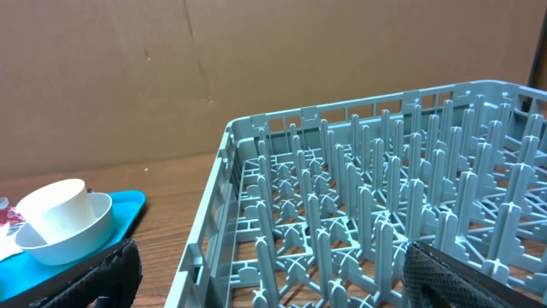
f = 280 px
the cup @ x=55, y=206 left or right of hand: left
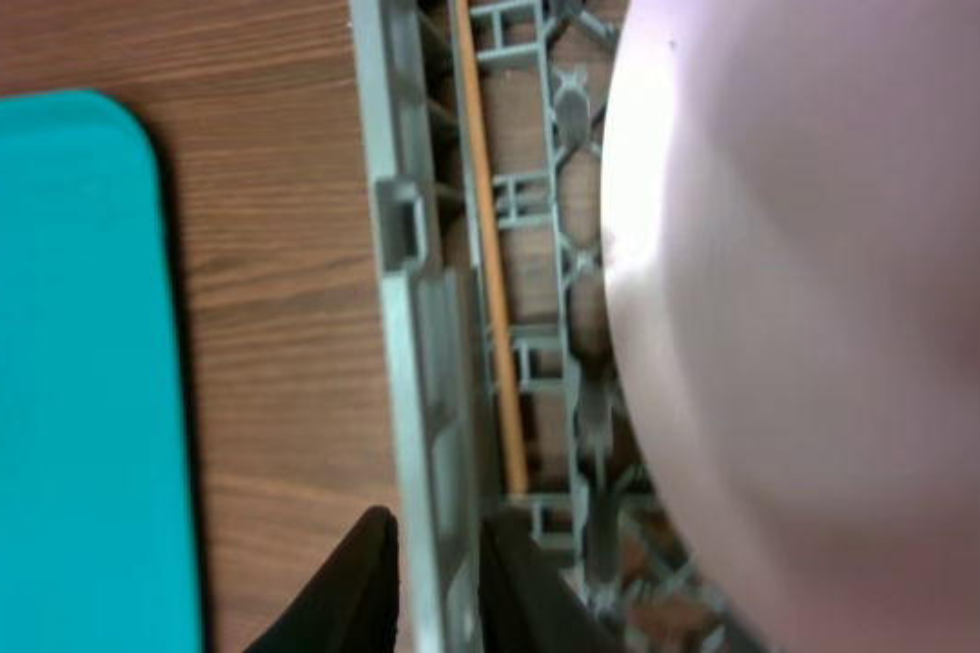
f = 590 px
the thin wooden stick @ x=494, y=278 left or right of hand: right
